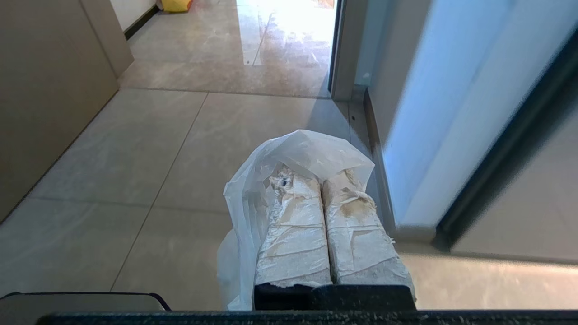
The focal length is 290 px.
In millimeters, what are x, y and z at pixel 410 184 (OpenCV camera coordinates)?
(301, 52, 725)

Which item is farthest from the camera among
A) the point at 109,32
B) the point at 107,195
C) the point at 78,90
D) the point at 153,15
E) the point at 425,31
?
the point at 153,15

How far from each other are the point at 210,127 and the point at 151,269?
1.895 feet

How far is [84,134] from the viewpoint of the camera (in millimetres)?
1122

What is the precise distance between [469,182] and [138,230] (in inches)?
34.77

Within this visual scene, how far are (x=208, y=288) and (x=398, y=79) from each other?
2.566ft

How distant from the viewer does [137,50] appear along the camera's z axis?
158.9 centimetres

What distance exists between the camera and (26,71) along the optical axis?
89.9 centimetres

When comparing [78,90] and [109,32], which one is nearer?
[78,90]

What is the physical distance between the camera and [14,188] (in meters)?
0.879

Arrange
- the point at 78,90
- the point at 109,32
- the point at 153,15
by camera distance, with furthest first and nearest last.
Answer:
the point at 153,15 → the point at 109,32 → the point at 78,90

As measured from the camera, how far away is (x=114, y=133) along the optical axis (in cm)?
112.9

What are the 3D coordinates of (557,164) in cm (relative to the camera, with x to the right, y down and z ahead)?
(51.0, 0.1, 54.6)

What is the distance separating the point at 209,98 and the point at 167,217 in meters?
0.613

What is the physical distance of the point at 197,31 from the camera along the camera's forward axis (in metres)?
1.759

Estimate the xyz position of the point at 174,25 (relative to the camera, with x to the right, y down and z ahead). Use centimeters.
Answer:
(-72.0, -87.0, 181.8)

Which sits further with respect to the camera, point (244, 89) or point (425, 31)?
point (244, 89)

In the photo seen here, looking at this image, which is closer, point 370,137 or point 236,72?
point 370,137

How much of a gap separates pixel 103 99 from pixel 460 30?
4.296ft

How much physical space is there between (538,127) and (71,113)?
1.372 meters

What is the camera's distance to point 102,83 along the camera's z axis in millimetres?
1219

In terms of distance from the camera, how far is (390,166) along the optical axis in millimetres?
875

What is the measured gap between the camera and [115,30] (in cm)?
134.1
